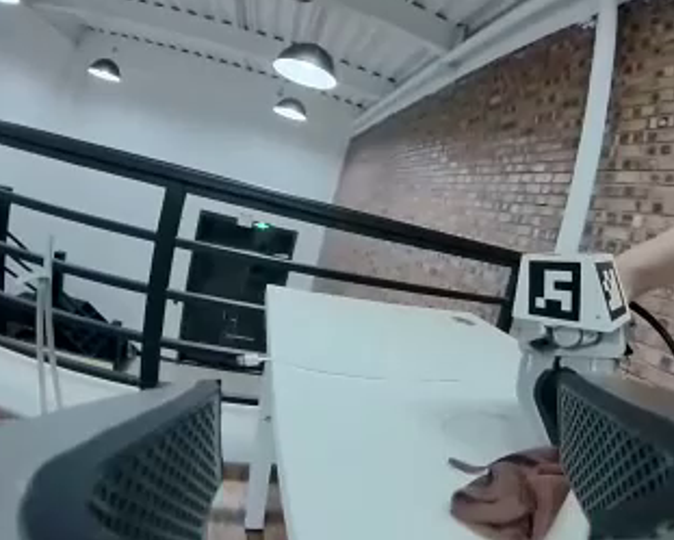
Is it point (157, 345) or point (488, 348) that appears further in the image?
point (157, 345)

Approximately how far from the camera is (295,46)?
2086 mm

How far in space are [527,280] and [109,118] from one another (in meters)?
6.330

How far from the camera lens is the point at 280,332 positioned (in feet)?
1.788

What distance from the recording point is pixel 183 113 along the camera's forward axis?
4.837 meters

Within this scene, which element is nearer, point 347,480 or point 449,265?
point 347,480

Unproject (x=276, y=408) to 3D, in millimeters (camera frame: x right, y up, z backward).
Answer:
(-66, -147, -344)

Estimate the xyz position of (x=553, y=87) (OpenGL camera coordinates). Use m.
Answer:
(1.216, 1.027, -1.422)

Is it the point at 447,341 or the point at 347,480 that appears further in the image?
the point at 447,341

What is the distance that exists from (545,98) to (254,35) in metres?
3.984

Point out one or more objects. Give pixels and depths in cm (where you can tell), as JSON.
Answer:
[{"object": "table", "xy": [376, 415], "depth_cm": 36.4}, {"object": "cloth", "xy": [510, 497]}]

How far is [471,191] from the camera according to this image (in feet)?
6.888

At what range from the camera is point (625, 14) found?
0.921 metres

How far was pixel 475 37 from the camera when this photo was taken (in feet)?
6.556

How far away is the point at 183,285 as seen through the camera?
19.534ft

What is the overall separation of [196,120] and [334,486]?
5.801 m

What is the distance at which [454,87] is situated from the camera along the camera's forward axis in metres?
2.564

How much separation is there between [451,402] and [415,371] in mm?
88
